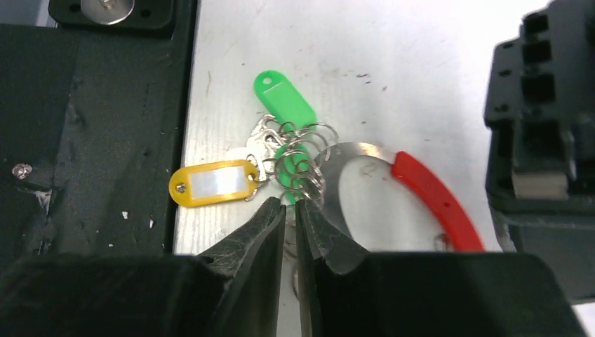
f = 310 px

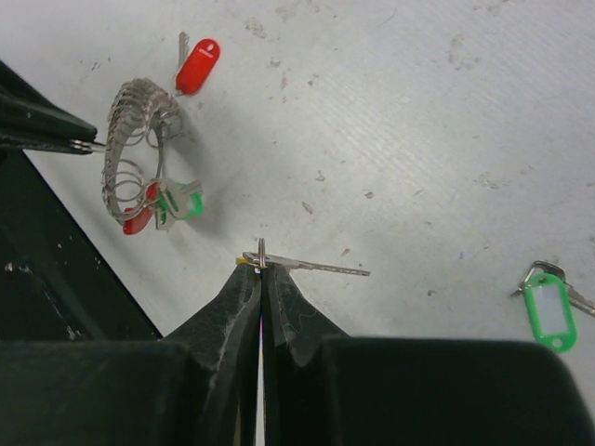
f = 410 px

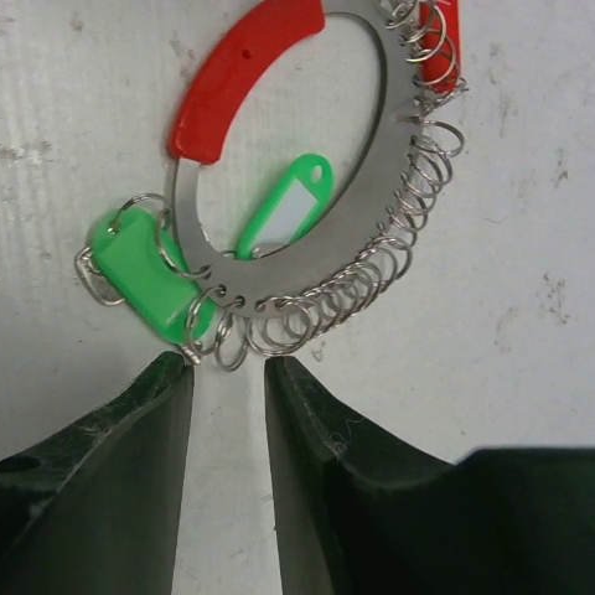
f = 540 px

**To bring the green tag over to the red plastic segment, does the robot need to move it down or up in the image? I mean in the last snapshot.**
up

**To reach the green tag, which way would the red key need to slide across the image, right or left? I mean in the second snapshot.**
right

